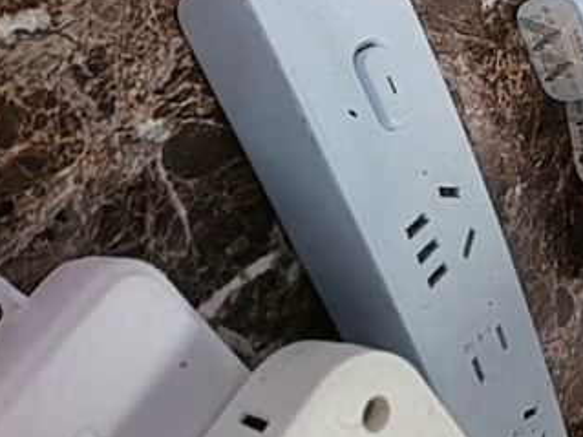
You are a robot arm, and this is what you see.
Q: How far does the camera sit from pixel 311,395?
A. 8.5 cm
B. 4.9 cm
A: A
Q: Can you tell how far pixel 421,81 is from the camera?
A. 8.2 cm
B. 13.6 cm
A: B
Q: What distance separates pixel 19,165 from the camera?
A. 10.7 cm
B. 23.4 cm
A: A
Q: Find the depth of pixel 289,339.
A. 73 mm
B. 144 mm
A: B
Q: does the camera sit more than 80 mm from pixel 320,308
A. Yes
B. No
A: A
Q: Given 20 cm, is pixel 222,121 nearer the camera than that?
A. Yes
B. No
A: A
